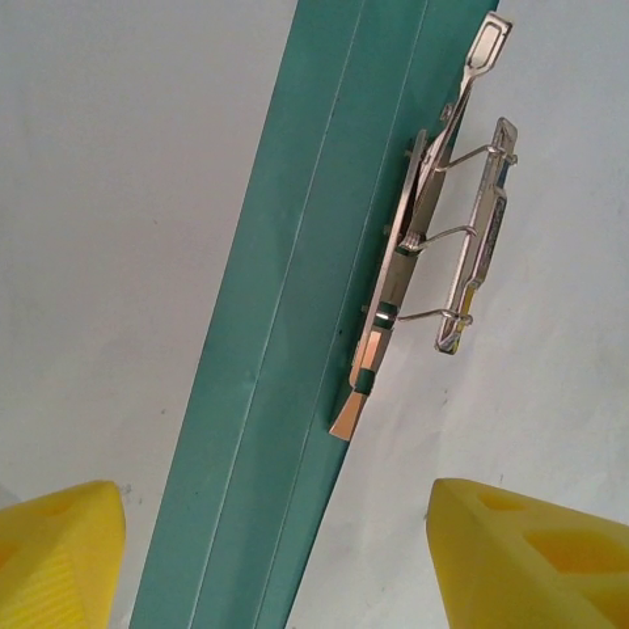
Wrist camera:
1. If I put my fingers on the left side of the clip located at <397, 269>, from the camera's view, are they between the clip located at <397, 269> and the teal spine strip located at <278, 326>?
Yes
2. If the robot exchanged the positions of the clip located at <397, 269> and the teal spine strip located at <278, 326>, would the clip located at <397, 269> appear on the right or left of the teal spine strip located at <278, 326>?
Left
